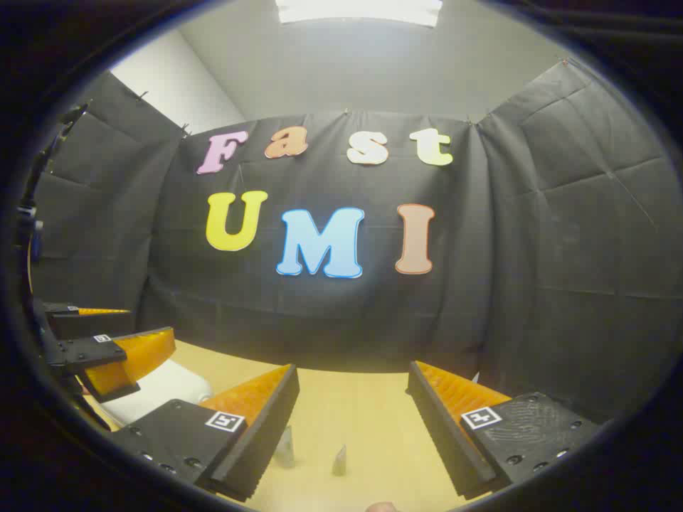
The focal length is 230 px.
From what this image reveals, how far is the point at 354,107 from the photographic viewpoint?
184.6 cm

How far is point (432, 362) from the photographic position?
71.9cm

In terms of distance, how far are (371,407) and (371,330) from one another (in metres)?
0.34

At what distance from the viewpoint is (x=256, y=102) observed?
1.75 metres

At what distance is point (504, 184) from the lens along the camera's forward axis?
67.8 centimetres

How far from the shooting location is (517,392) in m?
0.42

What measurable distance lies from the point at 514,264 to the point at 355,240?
585 mm

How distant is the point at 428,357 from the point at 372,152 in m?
0.96

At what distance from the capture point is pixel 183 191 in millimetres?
917

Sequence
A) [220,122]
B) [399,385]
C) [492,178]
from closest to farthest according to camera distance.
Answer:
[399,385]
[492,178]
[220,122]

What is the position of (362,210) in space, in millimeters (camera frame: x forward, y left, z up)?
(824, -77, 191)

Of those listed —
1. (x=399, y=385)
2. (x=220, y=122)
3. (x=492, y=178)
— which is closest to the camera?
(x=399, y=385)

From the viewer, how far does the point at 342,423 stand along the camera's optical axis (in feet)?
1.25

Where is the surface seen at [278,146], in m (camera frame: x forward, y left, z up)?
(0.899, 0.294, 0.568)

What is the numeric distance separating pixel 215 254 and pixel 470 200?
3.516ft

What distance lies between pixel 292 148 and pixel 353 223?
49.5 cm

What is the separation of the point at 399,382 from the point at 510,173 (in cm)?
95.4

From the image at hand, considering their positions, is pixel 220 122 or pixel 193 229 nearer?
pixel 193 229

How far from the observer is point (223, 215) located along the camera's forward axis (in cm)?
87.8

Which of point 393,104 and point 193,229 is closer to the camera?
point 193,229

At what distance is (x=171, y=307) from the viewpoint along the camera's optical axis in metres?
0.84

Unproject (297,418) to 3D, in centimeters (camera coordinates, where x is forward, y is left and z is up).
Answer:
(38.6, 10.8, -42.2)

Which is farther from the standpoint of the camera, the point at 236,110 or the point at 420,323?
the point at 236,110
